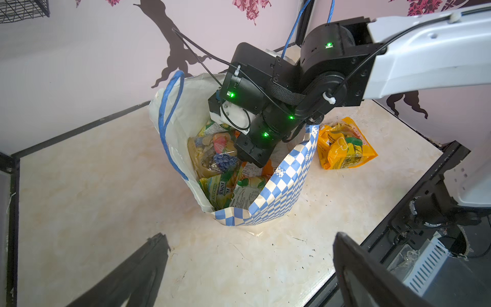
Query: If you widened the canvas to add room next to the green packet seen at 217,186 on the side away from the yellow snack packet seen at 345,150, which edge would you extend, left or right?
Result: Left.
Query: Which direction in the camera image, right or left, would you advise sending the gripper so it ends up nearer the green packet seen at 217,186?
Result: Left.
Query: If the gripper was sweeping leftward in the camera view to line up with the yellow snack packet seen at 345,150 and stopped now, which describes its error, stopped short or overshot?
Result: Overshot.
